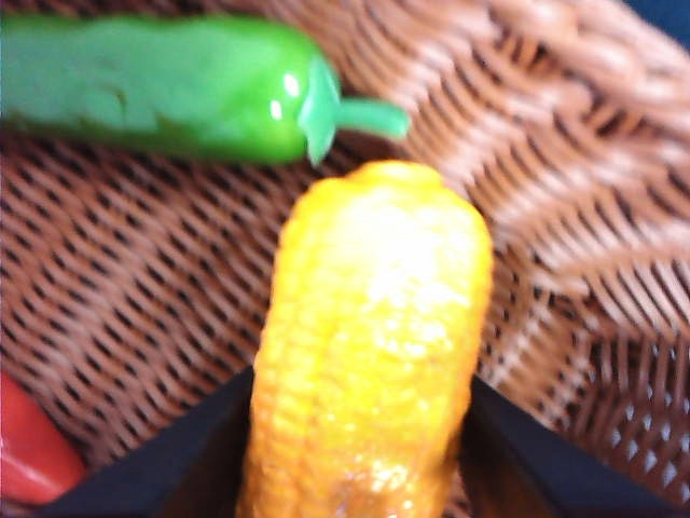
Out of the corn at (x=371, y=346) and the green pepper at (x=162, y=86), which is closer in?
the corn
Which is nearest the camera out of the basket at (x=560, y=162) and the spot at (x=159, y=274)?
the basket at (x=560, y=162)
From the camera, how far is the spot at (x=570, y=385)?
13.8 cm
